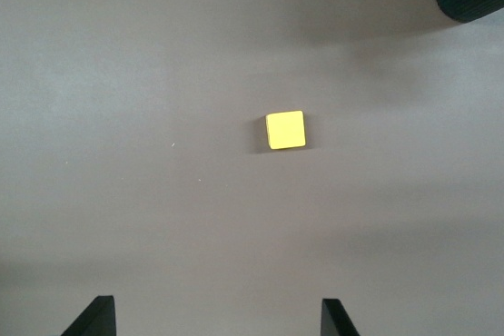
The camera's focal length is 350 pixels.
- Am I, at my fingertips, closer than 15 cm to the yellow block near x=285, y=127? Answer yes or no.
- No.
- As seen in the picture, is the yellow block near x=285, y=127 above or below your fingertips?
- Above.
